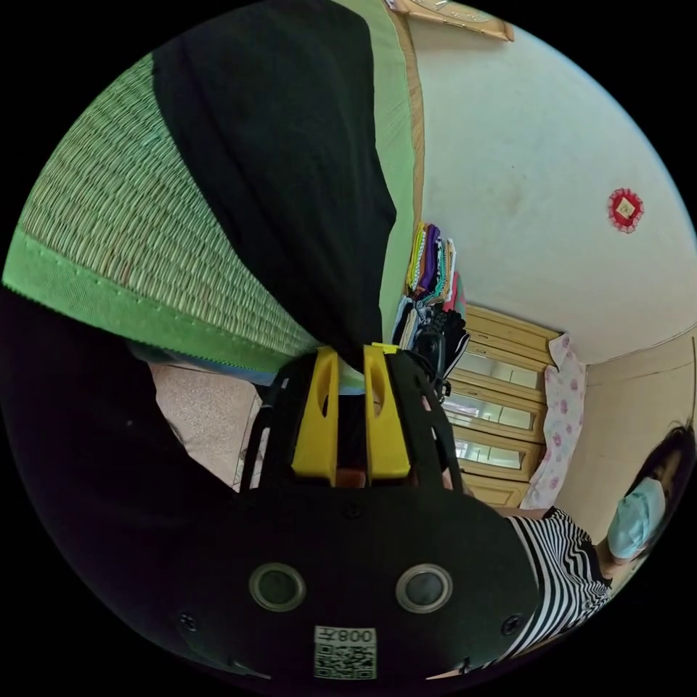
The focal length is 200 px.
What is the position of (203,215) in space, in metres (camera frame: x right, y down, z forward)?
(-0.073, -0.069, 0.070)

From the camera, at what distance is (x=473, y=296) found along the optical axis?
1.66 metres

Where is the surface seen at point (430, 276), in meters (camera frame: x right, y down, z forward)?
(0.423, -0.430, 1.034)

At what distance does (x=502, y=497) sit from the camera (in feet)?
4.71

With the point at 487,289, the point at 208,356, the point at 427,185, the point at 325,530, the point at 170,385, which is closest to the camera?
the point at 325,530

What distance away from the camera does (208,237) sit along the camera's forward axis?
7.9 cm

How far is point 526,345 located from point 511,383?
0.41 m

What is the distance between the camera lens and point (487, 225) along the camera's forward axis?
0.92m

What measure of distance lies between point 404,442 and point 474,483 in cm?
216.8

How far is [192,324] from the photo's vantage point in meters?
0.08

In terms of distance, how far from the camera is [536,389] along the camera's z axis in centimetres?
159.5

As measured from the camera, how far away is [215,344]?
0.10m

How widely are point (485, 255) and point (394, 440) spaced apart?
1588 millimetres

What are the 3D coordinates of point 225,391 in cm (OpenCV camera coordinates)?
(-60.1, 16.8, 86.0)

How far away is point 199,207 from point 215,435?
3.591 feet

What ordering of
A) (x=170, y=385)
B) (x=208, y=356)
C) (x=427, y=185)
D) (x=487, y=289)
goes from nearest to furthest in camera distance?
(x=208, y=356), (x=170, y=385), (x=427, y=185), (x=487, y=289)

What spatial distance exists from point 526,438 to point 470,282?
1.64m

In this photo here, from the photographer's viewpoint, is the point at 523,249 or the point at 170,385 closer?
the point at 170,385

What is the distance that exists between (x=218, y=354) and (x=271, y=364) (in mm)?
54

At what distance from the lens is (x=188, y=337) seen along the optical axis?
0.273 feet

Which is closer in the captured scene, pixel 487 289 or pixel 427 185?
pixel 427 185

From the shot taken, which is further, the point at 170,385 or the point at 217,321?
the point at 170,385

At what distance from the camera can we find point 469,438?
1656 millimetres
